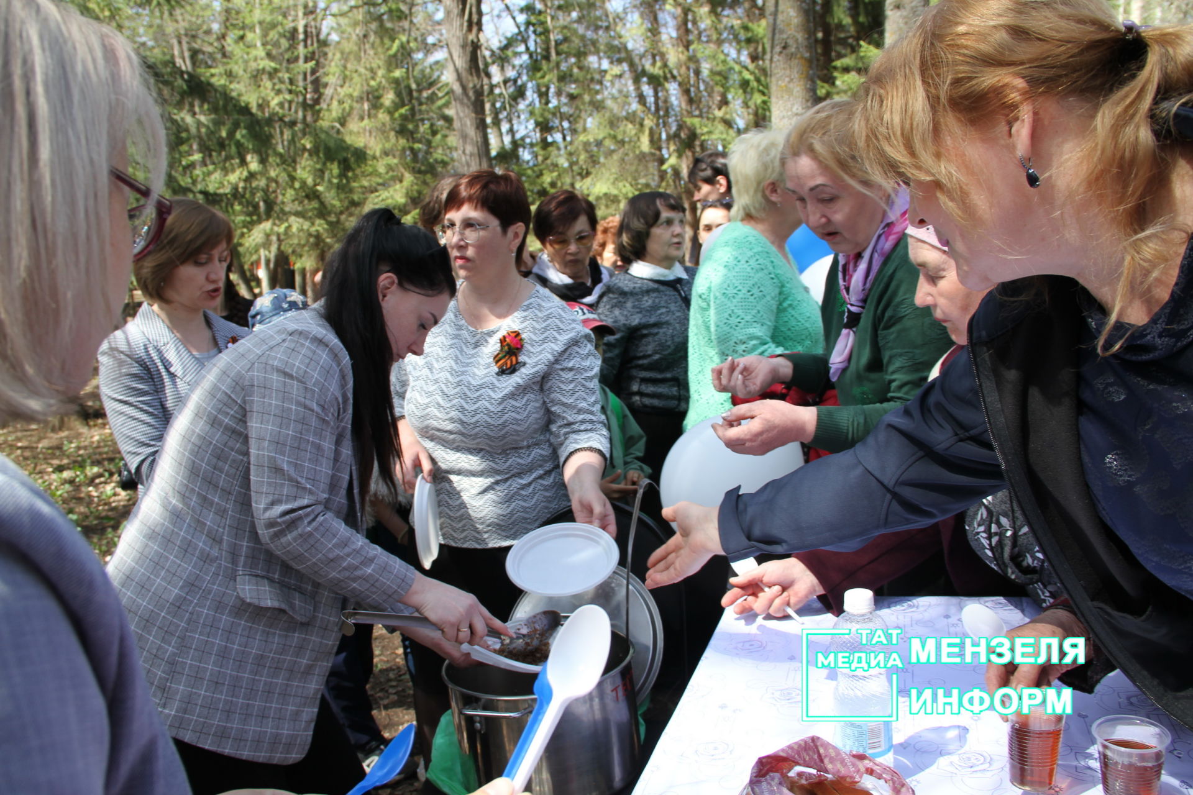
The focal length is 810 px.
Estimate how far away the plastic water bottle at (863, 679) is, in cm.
125.4
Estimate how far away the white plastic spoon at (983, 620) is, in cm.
143.8
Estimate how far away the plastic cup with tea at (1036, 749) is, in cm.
111.0
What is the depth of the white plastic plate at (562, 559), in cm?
197.2
